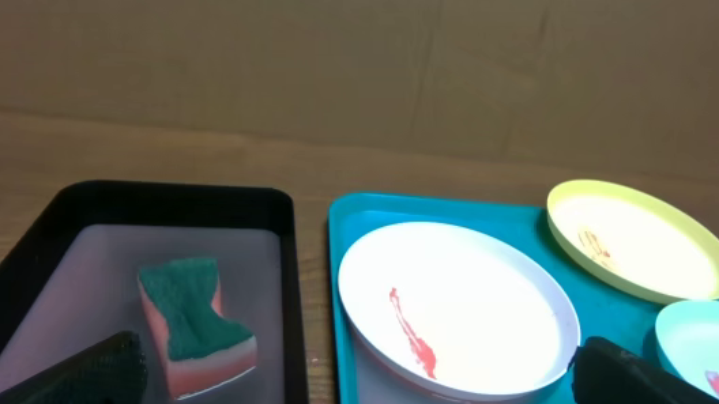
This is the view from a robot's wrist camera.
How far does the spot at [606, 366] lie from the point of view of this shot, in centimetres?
Approx. 8.4 centimetres
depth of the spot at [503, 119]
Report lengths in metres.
Approx. 0.634 metres
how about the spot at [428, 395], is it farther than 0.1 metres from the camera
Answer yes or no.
Yes
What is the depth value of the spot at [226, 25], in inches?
Approx. 21.3 inches
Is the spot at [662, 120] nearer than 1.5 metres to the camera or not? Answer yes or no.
Yes
